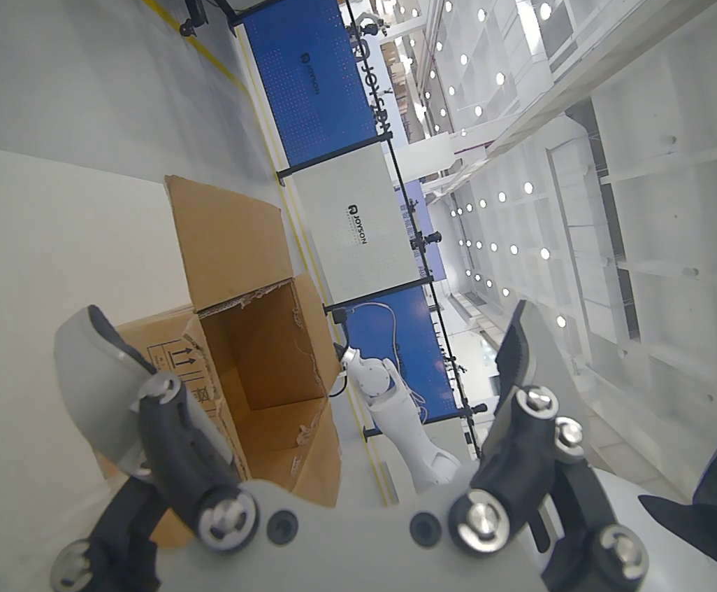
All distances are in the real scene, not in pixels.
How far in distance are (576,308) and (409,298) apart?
4034 mm

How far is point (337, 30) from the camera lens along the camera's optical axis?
2935 millimetres

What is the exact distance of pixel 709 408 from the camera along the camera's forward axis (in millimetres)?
4000

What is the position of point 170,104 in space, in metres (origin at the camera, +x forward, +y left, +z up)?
(1.744, 1.017, 1.036)

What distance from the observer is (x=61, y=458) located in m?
0.293

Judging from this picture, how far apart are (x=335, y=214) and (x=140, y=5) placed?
78.09 inches

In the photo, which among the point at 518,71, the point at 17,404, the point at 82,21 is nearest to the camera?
the point at 17,404

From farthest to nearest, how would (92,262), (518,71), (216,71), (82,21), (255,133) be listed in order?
(518,71) > (255,133) > (216,71) > (82,21) > (92,262)

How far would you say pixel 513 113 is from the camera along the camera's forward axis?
208.63 inches

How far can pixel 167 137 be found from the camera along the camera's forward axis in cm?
164.9

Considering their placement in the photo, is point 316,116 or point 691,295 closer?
point 316,116

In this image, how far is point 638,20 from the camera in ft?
10.013

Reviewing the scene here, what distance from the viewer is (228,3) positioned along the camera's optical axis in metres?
2.860

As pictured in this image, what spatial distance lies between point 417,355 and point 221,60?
10.328 ft

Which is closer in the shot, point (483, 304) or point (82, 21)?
point (82, 21)

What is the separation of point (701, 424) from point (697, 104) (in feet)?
12.951

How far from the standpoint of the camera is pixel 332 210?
321.1 centimetres

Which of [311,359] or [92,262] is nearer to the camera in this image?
[92,262]

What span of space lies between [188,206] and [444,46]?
7.834 m

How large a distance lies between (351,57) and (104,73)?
228.3 centimetres

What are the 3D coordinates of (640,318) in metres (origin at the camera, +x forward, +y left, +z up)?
(4.610, -4.006, -0.314)

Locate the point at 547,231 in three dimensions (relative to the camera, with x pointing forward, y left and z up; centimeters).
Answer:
(595.3, -340.6, 115.1)

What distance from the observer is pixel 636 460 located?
476.2cm
